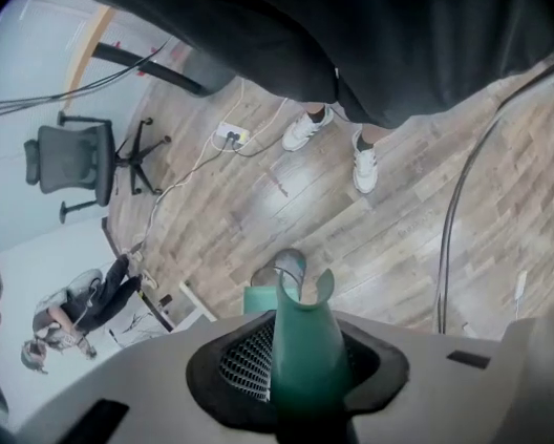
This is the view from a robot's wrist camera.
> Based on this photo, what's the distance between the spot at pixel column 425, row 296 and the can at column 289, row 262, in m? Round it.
0.85 m
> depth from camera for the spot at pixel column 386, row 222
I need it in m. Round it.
0.66 m
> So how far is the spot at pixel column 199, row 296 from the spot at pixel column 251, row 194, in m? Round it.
1.06 m
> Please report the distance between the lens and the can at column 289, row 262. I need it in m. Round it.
0.74 m
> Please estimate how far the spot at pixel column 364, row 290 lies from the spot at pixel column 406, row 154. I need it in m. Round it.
0.75 m
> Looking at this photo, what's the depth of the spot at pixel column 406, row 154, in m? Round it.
0.57 m
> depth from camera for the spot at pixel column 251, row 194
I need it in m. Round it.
0.88 m
